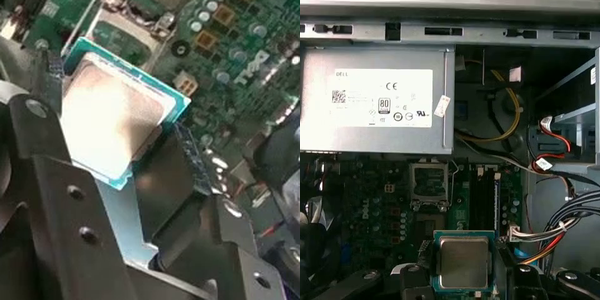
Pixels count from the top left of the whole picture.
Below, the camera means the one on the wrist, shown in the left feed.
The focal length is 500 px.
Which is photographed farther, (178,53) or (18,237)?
(178,53)

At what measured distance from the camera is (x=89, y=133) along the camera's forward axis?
0.151 metres

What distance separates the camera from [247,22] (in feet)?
1.045

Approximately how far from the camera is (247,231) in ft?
0.399

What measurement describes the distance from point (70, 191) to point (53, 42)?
23.6 cm

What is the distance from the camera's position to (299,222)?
25.9 cm

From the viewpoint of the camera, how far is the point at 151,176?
0.151 metres

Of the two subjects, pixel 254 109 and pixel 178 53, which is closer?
pixel 178 53

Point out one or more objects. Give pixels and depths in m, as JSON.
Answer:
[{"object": "cpu", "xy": [108, 114], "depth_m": 0.149}]

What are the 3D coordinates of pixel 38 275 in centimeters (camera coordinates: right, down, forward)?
(-1.7, 1.9, 7.6)

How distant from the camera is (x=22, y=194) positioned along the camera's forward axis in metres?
0.090

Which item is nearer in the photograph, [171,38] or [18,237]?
[18,237]

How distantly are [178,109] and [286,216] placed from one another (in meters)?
0.135

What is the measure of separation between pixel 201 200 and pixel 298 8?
0.224 m

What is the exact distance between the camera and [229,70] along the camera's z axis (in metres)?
0.335

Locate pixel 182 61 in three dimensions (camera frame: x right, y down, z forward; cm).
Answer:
(2.0, -5.7, 32.7)

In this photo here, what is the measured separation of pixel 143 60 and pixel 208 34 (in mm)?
42

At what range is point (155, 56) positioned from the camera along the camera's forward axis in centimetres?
31.4
